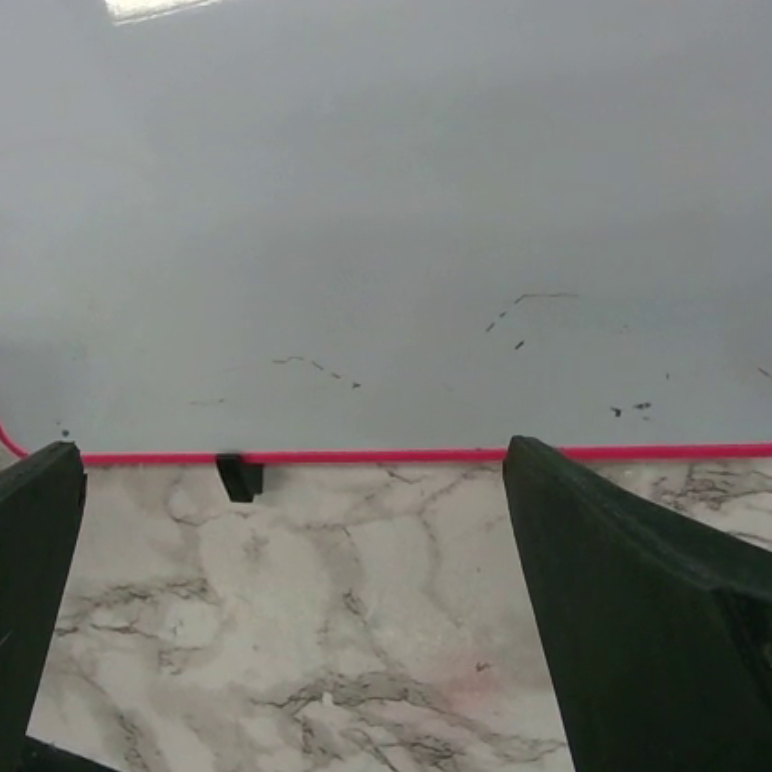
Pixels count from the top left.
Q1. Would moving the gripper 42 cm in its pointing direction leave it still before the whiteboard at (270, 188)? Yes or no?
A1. No.

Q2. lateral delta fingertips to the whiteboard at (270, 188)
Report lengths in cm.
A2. 1.4 cm to the left.

